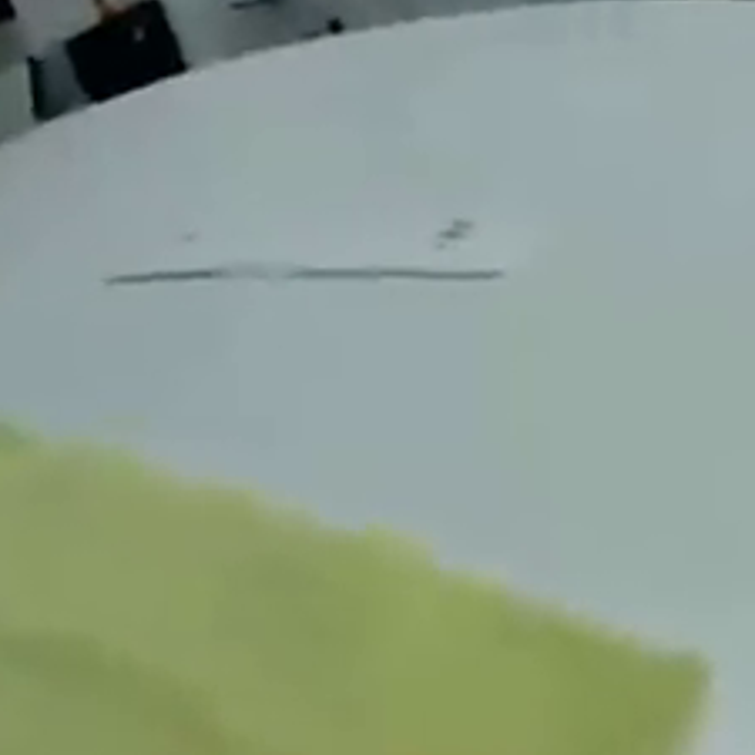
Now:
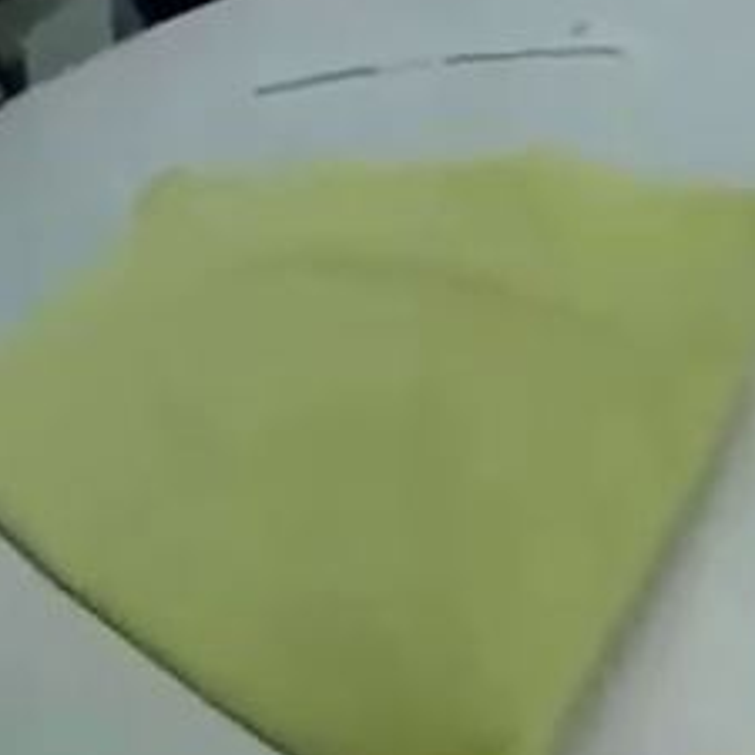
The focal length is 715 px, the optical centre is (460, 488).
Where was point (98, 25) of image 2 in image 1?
[19, 104]
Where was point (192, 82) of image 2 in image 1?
[70, 228]
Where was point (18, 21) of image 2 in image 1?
out of view
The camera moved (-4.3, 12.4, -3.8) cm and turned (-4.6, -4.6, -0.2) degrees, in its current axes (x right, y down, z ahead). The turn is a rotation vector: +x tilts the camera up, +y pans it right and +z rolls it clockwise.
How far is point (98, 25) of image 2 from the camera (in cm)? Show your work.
Match in image 1: (19, 104)
Lens distortion: too large to triangulate
Depth by eye ≈ 124.6 cm
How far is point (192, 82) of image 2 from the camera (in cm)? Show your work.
Match in image 1: (70, 228)
Lens distortion: too large to triangulate
Depth by eye ≈ 59.2 cm
